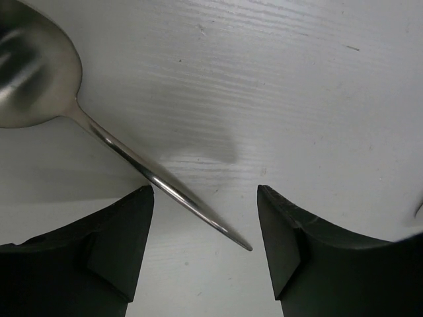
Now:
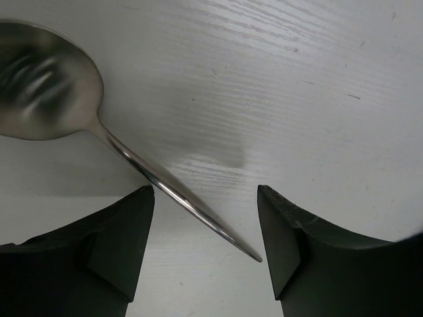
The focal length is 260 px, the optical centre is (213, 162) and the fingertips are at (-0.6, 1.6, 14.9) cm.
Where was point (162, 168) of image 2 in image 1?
[155, 163]
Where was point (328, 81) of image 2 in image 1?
[324, 32]
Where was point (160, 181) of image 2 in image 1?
[155, 175]
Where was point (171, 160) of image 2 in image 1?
[164, 155]
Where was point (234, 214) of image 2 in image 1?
[231, 211]
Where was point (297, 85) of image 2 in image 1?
[290, 39]
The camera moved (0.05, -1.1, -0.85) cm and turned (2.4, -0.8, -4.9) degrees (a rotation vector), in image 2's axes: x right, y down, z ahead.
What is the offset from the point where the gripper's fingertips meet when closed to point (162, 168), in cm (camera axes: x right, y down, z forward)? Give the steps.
In image 1: (155, 163)
Lens distortion: small
With the camera's turn undone = (155, 163) rotated by (-2.4, 0.8, 4.9) degrees = (158, 169)
Shift in x = 158 - 162 = -4 px, too small to triangulate
Estimated depth ≈ 14.6 cm
Right of the camera = (x - centre x) * depth / focal length = (162 - 213) * 14.6 / 260 = -2.9 cm
Down from the camera = (y - centre y) * depth / focal length = (168 - 162) * 14.6 / 260 = 0.3 cm
Offset = (right, down, depth) - fingertips = (-2.9, 0.3, 14.6) - (-0.6, 1.6, 14.9) = (-2.3, -1.3, -0.3) cm
Would closing now pinch that exact spot? maybe
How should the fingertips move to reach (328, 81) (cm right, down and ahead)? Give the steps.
In image 1: (324, 32)
Lens distortion: small
With the camera's turn undone = (324, 32) rotated by (-2.4, 0.8, 4.9) degrees = (336, 54)
Shift in y = 54 - 81 = -27 px
Pixels from centre = 54 - 162 = -108 px
Depth = (focal length * move down - pixels from centre * move ahead) / shift = (260 * (-1.1) - (-108) * (-0.85)) / (-27) = (-286 - 91.8) / (-27) = -377.8 / (-27) = 14.0 cm
Right of the camera = (x - centre x) * depth / focal length = (328 - 213) * 14.0 / 260 = 6.2 cm
Down from the camera = (y - centre y) * depth / focal length = (81 - 162) * 14.0 / 260 = -4.4 cm
Offset = (right, down, depth) - fingertips = (6.2, -4.4, 14.0) - (-0.6, 1.6, 14.9) = (6.8, -6.0, -0.9) cm
Would closing now pinch that exact spot? no
